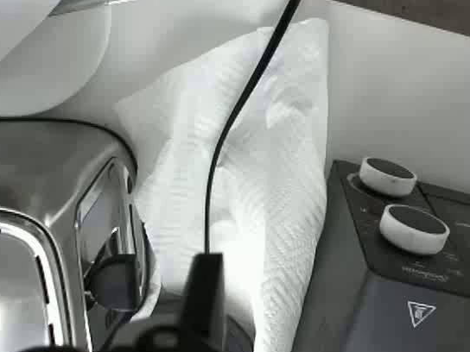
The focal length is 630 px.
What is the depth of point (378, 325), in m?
0.36
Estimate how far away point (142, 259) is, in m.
0.52
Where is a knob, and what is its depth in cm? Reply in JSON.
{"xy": [418, 233], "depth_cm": 38.2}
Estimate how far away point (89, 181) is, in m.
0.42
